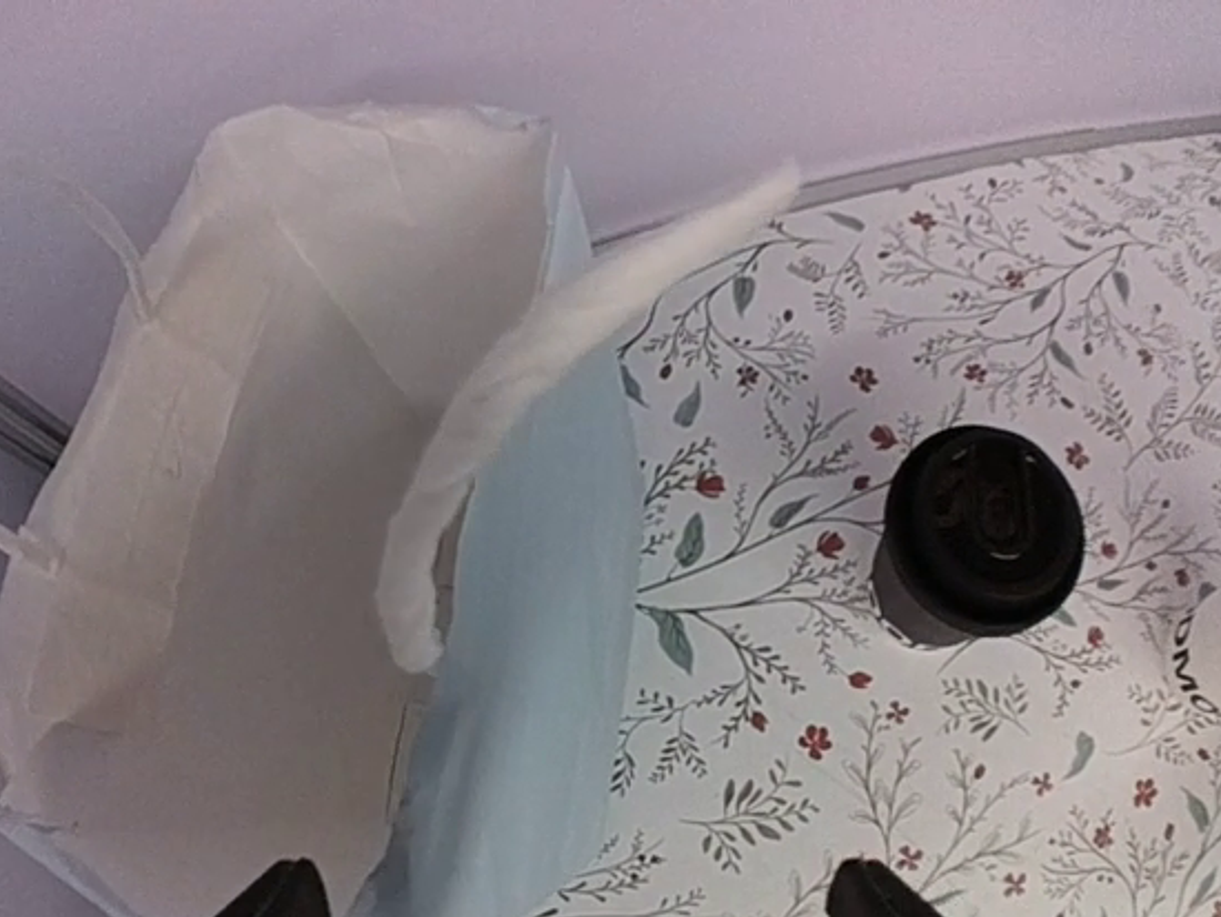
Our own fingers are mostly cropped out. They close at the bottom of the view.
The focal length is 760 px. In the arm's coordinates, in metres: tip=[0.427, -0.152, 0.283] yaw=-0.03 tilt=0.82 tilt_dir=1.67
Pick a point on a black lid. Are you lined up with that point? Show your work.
Black lid: at (984, 533)
Going straight down, the gripper lands at: (659, 828)
Offset right in the image ≈ 0.135 m
Offset up in the image ≈ 0.105 m
Image right, in the arm's axes = (cos(yaw), sin(yaw)) = (cos(-0.03), sin(-0.03)) = (1.000, -0.030)
Image up, in the arm's axes = (-sin(yaw), cos(yaw)) = (0.030, 1.000)
Move = offset right × image right + offset up × image up = 0.135 × (1.000, -0.030) + 0.105 × (0.030, 1.000) = (0.138, 0.101) m
Target = tip + move = (0.427, -0.152) + (0.138, 0.101) = (0.565, -0.051) m
Length of the move = √(0.138² + 0.101²) = 0.171 m
Lined up (within 0.02 m)? 0.171 ≥ 0.02, so no
